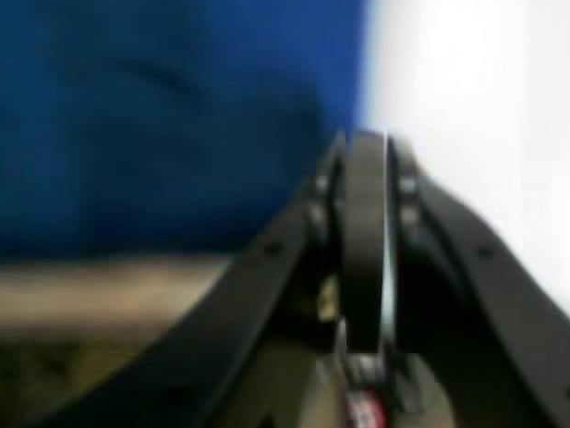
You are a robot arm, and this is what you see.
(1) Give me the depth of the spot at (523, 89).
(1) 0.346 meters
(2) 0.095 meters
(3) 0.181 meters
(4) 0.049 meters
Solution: (3) 0.181 meters
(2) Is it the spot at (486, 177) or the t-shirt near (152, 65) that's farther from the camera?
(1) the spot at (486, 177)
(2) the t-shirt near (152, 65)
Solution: (2) the t-shirt near (152, 65)
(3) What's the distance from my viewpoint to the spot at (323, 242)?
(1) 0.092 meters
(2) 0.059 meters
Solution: (1) 0.092 meters
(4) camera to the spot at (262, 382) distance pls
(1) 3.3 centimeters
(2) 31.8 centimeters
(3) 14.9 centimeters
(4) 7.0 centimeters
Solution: (4) 7.0 centimeters
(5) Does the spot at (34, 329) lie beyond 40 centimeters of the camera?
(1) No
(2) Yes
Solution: (1) No
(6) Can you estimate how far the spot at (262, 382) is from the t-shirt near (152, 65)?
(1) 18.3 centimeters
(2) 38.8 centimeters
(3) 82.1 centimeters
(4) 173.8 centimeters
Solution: (1) 18.3 centimeters
